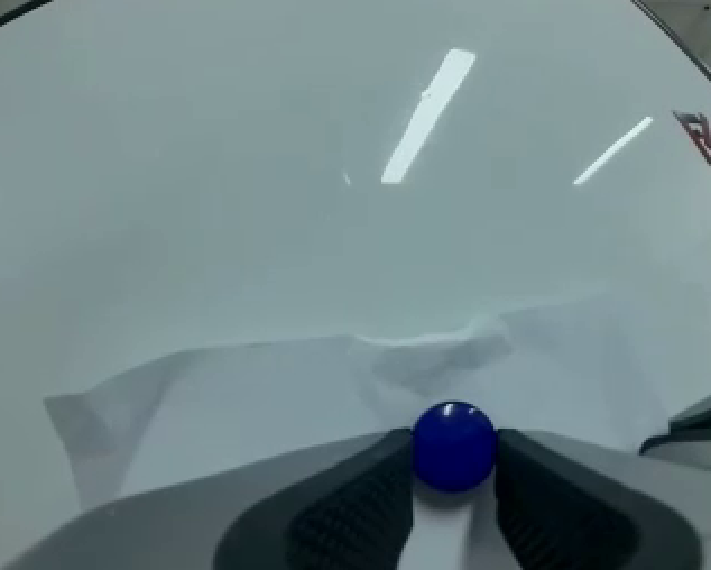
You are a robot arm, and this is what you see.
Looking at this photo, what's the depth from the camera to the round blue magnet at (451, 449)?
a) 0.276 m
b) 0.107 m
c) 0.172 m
b
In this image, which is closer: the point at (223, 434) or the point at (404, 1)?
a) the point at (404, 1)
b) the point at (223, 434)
b
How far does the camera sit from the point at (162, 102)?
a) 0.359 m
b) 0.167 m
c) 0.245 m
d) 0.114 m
b
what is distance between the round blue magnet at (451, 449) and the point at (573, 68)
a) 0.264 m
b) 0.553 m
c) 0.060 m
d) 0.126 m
a
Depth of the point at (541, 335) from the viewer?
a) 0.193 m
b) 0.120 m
b
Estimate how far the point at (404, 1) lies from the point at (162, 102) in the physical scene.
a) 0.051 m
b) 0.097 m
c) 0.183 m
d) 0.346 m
c
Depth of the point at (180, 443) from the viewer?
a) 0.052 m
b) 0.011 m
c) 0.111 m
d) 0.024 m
c
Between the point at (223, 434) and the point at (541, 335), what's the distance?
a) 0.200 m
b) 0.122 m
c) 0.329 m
b
